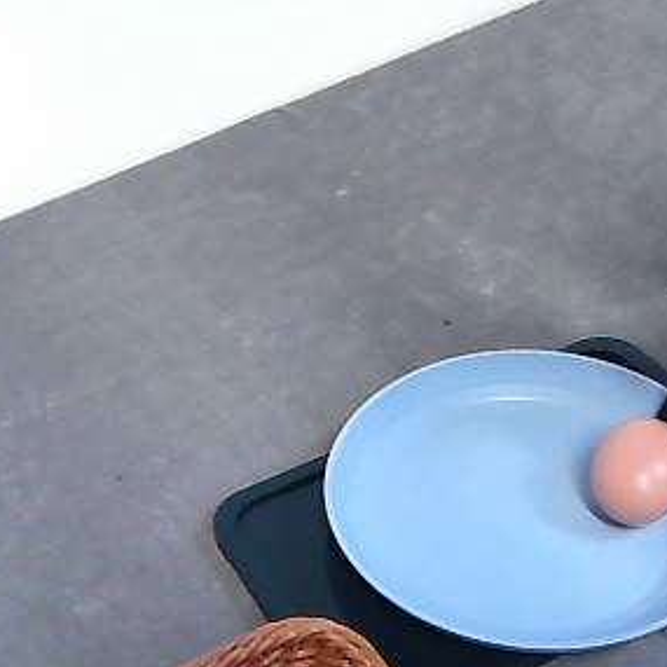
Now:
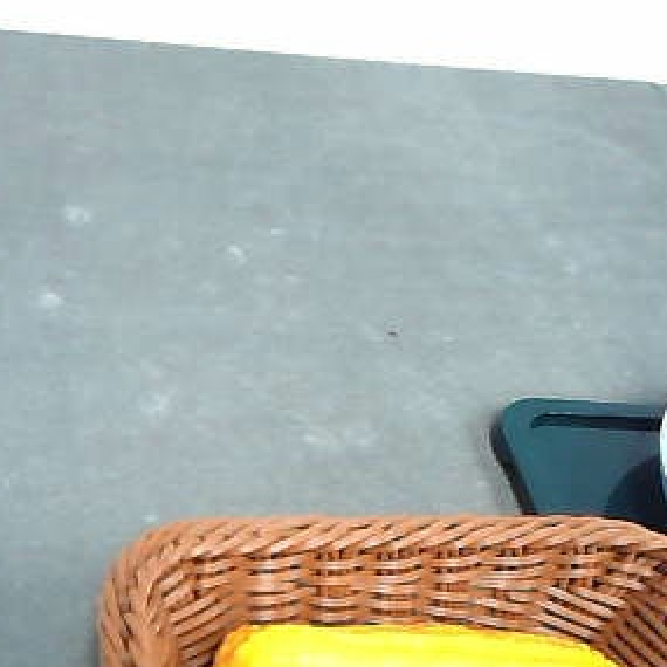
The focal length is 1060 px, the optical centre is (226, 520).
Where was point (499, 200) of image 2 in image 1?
[176, 301]
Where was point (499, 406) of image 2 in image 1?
[214, 508]
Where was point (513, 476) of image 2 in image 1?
[237, 569]
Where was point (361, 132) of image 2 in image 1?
[48, 287]
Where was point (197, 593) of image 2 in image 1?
out of view
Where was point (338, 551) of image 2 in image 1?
out of view
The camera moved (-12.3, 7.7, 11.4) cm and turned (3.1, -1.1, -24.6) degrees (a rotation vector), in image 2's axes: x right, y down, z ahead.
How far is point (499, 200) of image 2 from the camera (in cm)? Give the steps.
In image 1: (176, 301)
Lens distortion: small
With the camera's turn undone = (176, 301) rotated by (-3.1, 1.1, 24.6) degrees = (279, 362)
Shift in x = 279 − 499 = -220 px
Pixels from centre = 279 − 226 = 53 px
Depth = (focal length × move right − pixels from centre × move ahead) ÷ shift = (1060 × (-12.3) − 53 × 11.4) ÷ (-220) = (-13038 − 604.2) ÷ (-220) = -13642.2 ÷ (-220) = 62.0 cm
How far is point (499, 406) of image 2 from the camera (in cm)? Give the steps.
In image 1: (214, 508)
Lens distortion: small
With the camera's turn undone = (214, 508) rotated by (-3.1, 1.1, 24.6) degrees = (228, 564)
Shift in x = 228 − 499 = -271 px
Pixels from centre = 228 − 226 = 2 px
Depth = (focal length × move right − pixels from centre × move ahead) ÷ shift = (1060 × (-12.3) − 2 × 11.4) ÷ (-271) = (-13038 − 22.8) ÷ (-271) = -13060.8 ÷ (-271) = 48.2 cm
